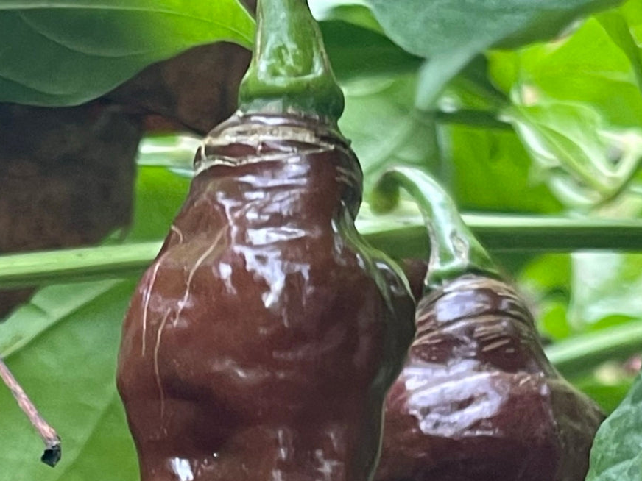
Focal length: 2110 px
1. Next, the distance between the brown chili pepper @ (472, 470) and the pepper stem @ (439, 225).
27 millimeters
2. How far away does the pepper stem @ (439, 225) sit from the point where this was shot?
205 millimeters
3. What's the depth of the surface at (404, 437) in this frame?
196 millimeters
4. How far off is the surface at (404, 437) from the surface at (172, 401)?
28 millimeters
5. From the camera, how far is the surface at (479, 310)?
200 millimeters
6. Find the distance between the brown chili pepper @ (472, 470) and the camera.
192 millimeters
